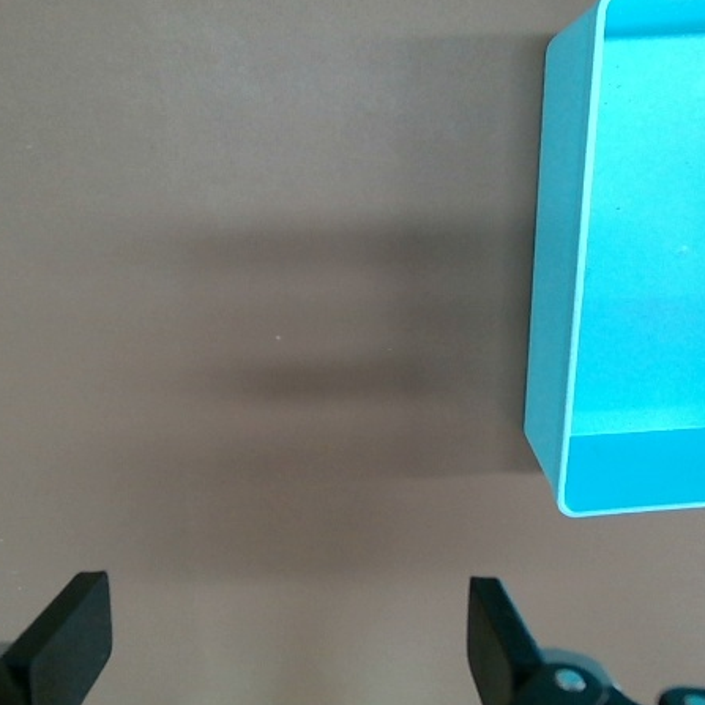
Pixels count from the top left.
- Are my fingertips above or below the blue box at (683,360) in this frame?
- below
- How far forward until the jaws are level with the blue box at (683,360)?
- 32.7 cm
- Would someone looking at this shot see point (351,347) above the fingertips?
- yes
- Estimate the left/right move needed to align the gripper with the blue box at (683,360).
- right 29.5 cm
